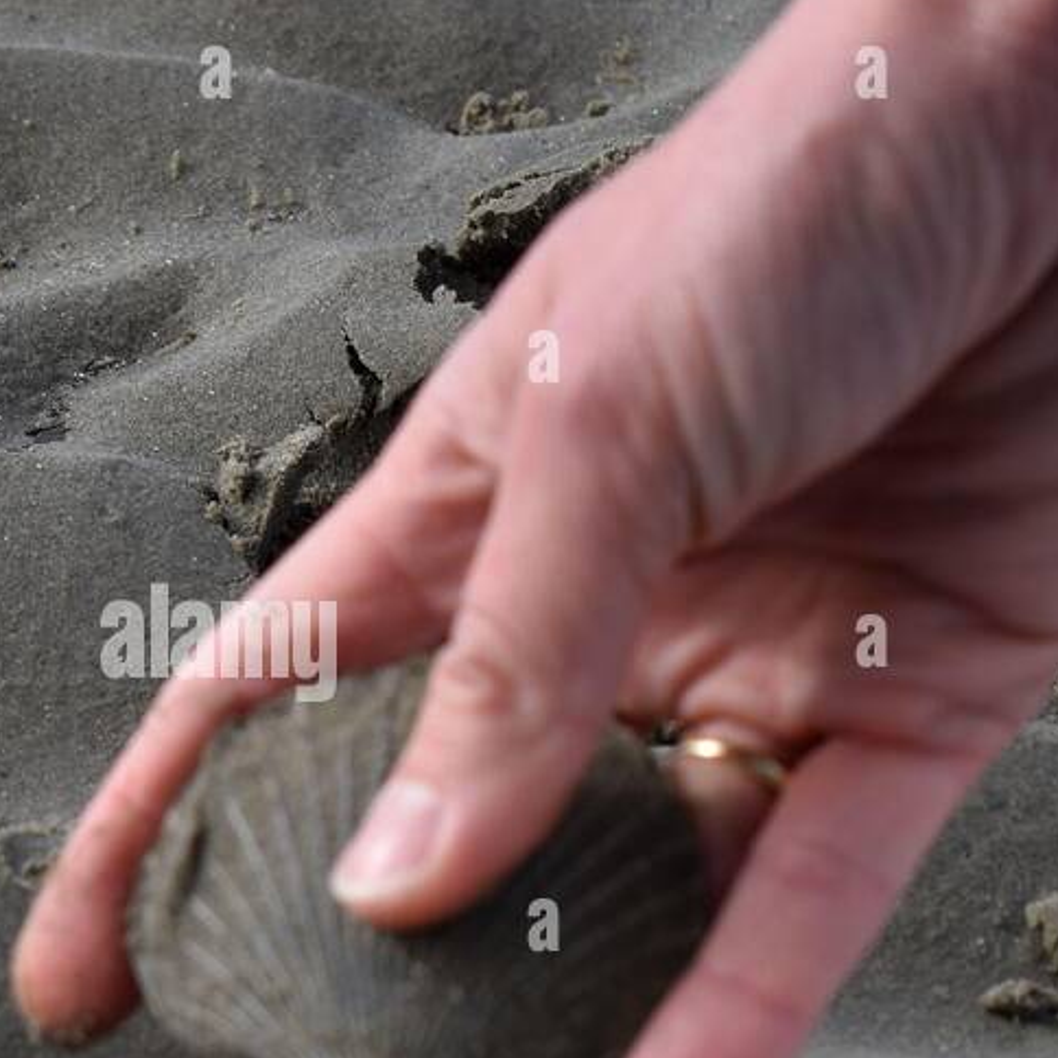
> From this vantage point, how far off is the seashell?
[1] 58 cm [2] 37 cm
[1]
